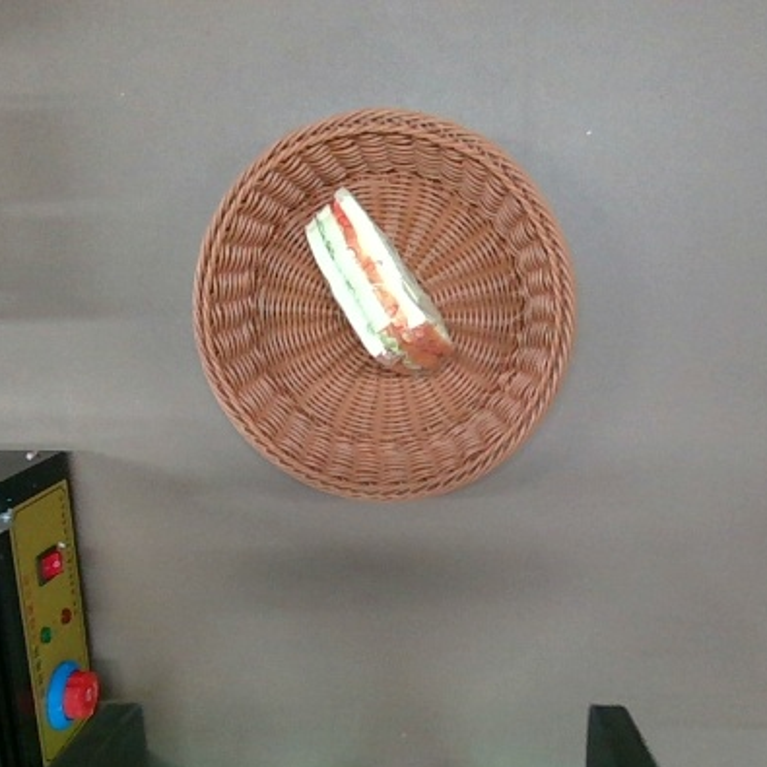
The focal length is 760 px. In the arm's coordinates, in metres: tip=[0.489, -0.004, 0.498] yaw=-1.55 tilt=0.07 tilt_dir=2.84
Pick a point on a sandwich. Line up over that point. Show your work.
Sandwich: pixel (391, 311)
Spot straight below the gripper: (423, 405)
Gap right in the image ≈ -0.018 m
Gap up in the image ≈ 0.079 m
Image right, in the arm's axes = (cos(yaw), sin(yaw)) = (cos(-1.55), sin(-1.55)) = (0.021, -1.000)
Image up, in the arm's axes = (-sin(yaw), cos(yaw)) = (1.000, 0.021)
Move = gap right × image right + gap up × image up = -0.018 × (0.021, -1.000) + 0.079 × (1.000, 0.021) = (0.079, 0.020) m
Goal = tip + move = (0.489, -0.004) + (0.079, 0.020) = (0.568, 0.016) m
Length of the move = √(0.079² + 0.020²) = 0.081 m
Lined up before the move (within 0.02 m)? 0.081 ≥ 0.02, so no
